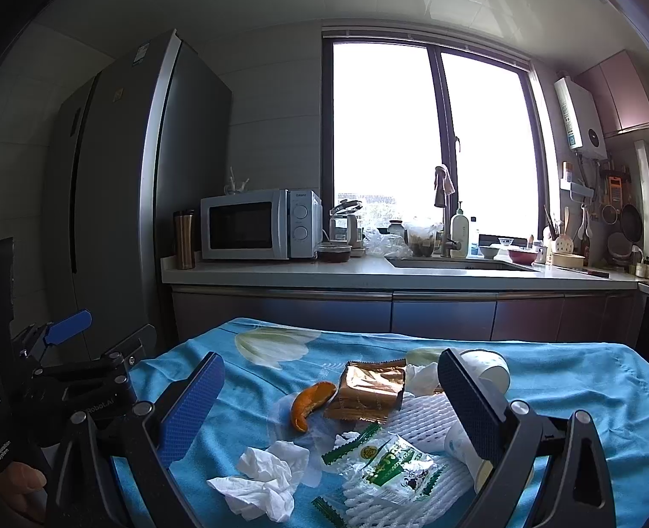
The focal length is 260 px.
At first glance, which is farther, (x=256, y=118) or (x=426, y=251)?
(x=256, y=118)

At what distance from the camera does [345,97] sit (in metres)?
1.288

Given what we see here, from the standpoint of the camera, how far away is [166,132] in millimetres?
744

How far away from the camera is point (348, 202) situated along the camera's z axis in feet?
3.811

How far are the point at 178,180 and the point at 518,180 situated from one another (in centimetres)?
178.9

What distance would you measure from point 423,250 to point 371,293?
1.758 ft

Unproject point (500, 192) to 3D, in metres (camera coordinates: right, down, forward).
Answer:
(1.032, -0.442, 1.261)

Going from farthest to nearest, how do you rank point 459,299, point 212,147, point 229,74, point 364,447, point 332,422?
point 229,74 > point 212,147 > point 459,299 > point 332,422 > point 364,447

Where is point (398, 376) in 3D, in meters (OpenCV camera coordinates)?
(0.086, 0.129, 0.276)

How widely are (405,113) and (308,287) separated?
3.839 ft

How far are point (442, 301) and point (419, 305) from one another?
7.0cm

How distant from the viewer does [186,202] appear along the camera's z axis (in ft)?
3.062

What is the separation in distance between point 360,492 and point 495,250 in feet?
4.382

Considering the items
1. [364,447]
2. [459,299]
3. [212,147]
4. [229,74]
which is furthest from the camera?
[229,74]

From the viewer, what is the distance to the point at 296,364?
384mm

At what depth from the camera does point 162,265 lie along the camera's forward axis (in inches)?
30.33

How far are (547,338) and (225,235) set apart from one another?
125.5cm

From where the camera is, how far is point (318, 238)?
3.393 ft

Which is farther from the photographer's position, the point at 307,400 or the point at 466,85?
the point at 466,85

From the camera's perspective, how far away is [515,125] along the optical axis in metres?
1.181

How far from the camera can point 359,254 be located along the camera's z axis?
1099 millimetres

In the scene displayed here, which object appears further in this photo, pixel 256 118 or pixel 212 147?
pixel 256 118

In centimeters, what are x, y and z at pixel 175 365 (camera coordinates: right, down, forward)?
(-23.9, 15.8, 34.9)
